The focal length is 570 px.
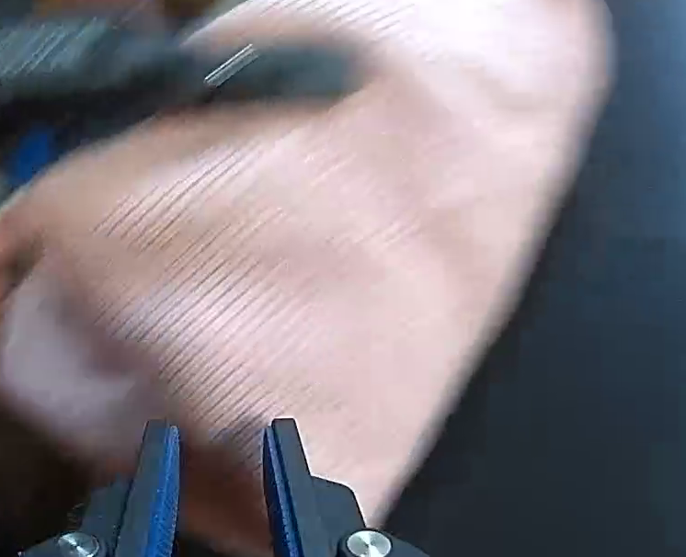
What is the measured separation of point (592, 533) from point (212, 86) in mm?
163

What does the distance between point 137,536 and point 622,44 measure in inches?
13.53

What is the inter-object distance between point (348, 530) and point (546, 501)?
0.353 ft

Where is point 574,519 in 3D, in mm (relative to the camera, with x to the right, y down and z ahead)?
(76, 73, 155)

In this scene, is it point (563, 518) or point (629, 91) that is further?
point (629, 91)

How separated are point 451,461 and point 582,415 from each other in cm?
4.9

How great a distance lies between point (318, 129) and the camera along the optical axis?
0.463 ft

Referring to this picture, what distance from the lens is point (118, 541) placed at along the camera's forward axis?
0.074 meters

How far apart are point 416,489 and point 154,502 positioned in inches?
4.90

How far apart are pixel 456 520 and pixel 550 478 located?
0.034m

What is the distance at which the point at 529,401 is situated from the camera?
0.191 metres

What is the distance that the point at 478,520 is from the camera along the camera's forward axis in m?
0.171

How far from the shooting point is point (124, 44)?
0.104 m

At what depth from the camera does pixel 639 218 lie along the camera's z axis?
0.215 m

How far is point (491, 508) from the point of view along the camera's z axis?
0.563 feet

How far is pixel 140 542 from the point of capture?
7.3 cm

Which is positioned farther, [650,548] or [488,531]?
[488,531]

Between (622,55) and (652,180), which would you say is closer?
(652,180)

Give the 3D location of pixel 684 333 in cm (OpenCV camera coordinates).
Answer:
(12.5, 1.8, 17.6)

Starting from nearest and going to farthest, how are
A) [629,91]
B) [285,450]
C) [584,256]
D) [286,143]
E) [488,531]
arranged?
[285,450]
[286,143]
[488,531]
[584,256]
[629,91]

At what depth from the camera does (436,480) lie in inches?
7.40

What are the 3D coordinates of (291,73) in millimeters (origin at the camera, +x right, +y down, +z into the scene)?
(-10, -47, 124)

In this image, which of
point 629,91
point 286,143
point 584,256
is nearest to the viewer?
point 286,143
